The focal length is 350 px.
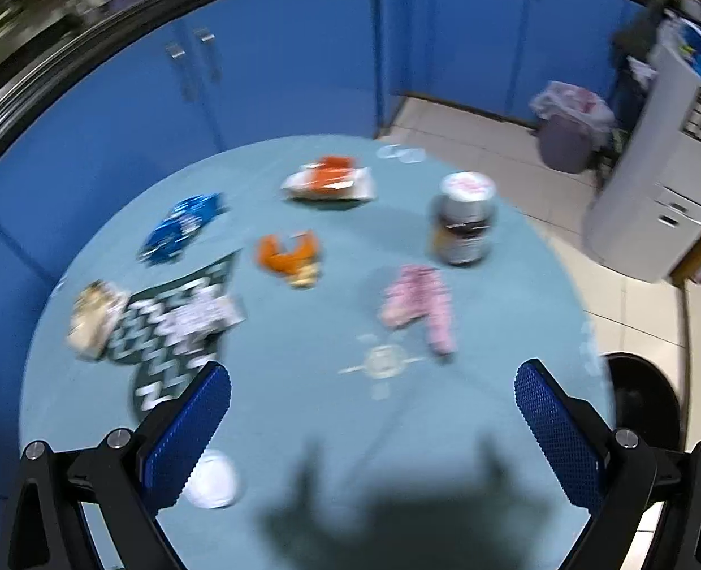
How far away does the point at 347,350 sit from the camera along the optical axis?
0.24 metres

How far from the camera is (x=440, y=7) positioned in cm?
100.6

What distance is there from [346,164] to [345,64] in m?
0.75

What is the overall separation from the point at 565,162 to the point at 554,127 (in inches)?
5.91

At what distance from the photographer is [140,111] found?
386mm

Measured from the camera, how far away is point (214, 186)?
13.91 inches

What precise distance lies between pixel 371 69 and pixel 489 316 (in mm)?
1061

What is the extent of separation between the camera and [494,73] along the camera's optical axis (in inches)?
45.32

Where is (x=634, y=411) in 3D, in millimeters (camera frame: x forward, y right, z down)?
(374, 426, 201)

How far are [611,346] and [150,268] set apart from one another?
107.5 centimetres

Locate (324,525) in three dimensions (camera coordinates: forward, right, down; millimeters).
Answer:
(180, -19, 150)

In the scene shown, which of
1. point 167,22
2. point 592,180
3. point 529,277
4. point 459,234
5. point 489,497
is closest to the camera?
point 489,497

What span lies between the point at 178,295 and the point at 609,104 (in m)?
1.54

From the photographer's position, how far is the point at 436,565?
15.8 cm

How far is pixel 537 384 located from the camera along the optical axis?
9.0cm

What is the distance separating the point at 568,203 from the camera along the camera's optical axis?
1.06 meters

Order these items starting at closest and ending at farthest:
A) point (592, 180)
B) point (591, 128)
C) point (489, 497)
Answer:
point (489, 497) < point (591, 128) < point (592, 180)

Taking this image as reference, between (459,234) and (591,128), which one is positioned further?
(591,128)

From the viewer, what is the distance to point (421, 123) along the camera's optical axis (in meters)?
1.34

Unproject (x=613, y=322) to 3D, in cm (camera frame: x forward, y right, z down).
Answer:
(81.9, 77.6, 12.1)

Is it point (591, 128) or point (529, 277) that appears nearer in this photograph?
point (529, 277)

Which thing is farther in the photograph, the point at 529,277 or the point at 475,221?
the point at 529,277

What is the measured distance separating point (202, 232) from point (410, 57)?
54.63 inches
